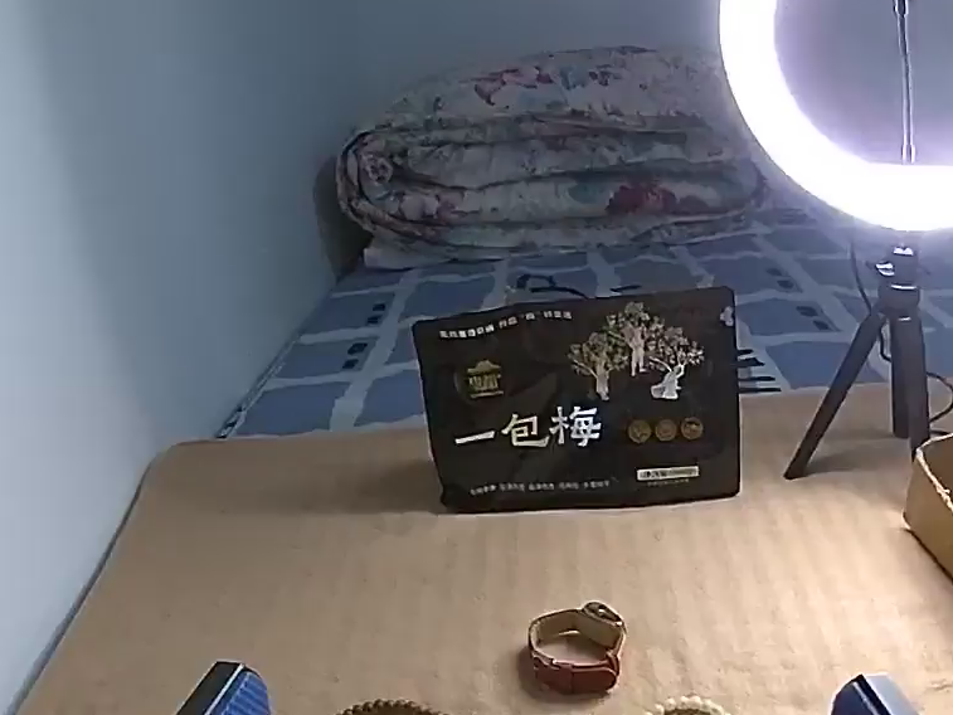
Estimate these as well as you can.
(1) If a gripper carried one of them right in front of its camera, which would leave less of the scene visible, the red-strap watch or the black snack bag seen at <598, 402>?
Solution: the black snack bag
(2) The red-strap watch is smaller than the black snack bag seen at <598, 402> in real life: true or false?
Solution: true
